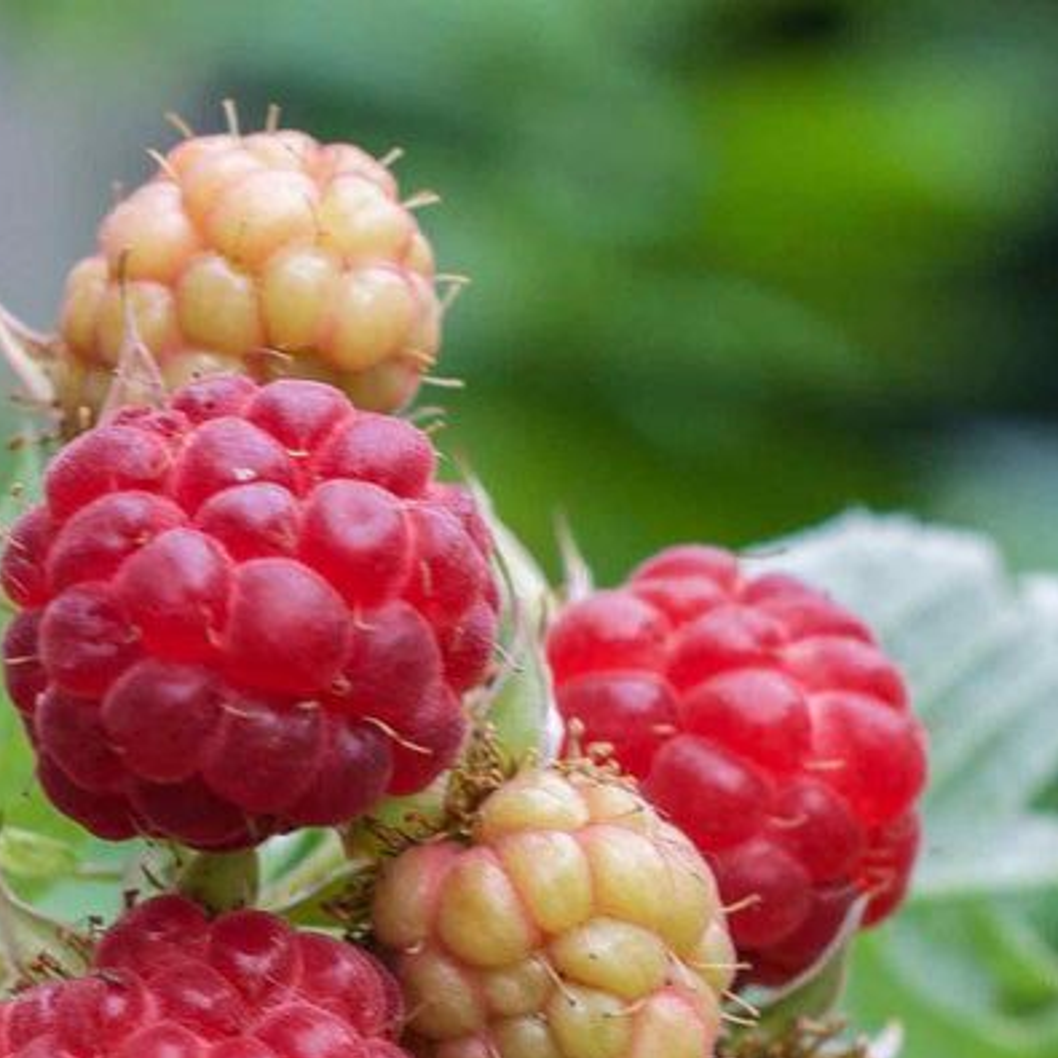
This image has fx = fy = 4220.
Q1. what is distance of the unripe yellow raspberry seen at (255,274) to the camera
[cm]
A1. 16.9 cm

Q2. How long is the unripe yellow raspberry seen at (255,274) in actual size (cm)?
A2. 1.5 cm

